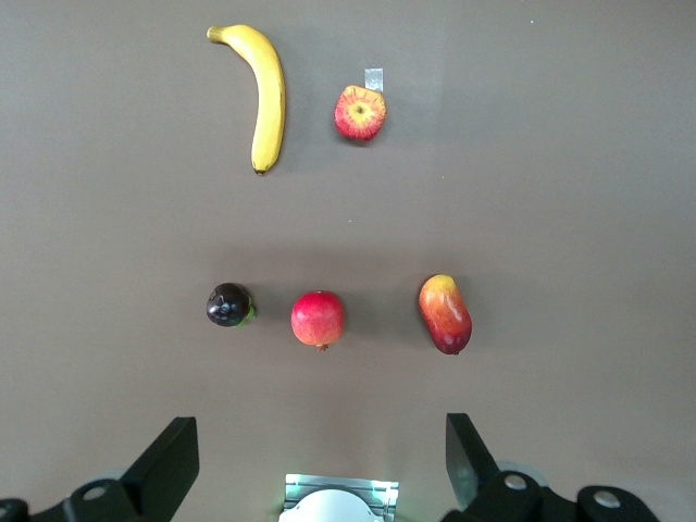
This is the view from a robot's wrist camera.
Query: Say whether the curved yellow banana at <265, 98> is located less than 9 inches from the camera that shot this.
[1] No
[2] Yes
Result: 1
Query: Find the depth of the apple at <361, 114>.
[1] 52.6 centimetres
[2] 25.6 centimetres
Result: 1
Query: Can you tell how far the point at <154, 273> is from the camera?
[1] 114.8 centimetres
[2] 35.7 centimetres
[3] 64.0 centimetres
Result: 3
